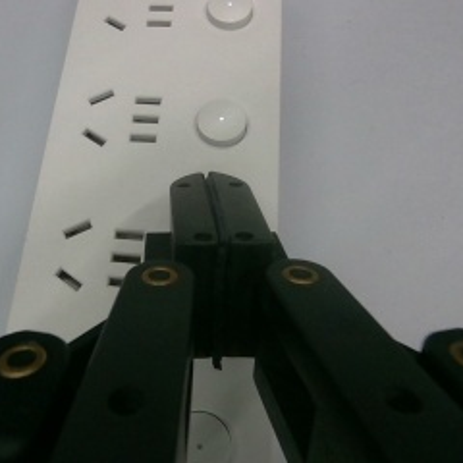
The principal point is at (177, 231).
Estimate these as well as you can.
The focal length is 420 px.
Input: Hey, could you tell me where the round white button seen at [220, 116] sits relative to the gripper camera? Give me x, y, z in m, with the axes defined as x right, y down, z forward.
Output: [0.013, -0.034, 0.124]
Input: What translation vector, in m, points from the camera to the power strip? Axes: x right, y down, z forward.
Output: [-0.003, -0.036, 0.128]
